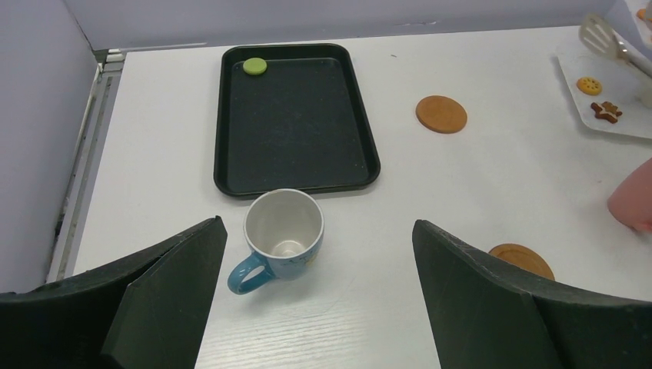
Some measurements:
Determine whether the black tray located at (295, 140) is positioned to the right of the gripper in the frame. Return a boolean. false
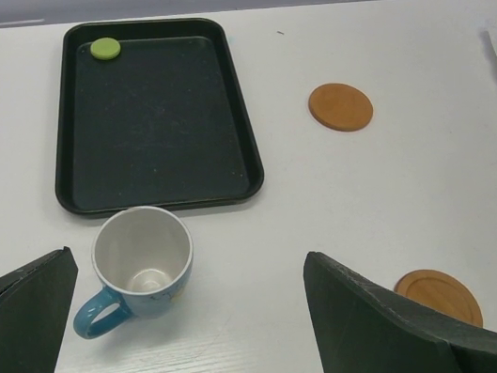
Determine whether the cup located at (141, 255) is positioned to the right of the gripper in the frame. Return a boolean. false
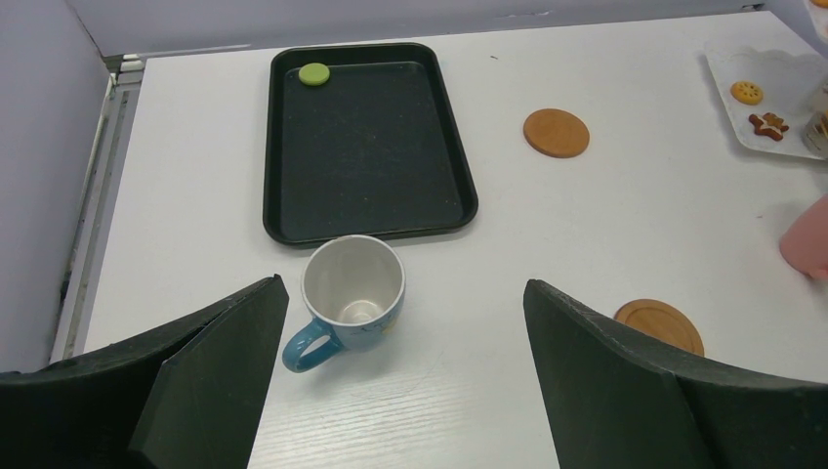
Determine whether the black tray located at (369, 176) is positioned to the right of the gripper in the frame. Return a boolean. false
